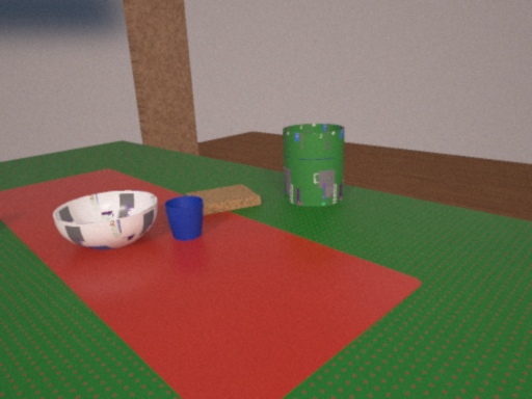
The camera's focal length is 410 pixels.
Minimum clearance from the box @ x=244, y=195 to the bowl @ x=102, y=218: 6.3 cm
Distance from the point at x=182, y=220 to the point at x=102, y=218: 13.2 cm
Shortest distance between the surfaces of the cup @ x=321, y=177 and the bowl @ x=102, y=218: 19.3 cm
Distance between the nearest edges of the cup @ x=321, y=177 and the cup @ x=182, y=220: 14.9 cm
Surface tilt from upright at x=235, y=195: 88°
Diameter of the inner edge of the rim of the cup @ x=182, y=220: 4.4 cm
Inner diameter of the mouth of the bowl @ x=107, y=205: 11.4 cm
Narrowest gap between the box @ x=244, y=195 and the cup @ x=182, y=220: 4.3 cm
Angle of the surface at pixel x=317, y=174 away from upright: 0°
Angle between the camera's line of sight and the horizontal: 19°
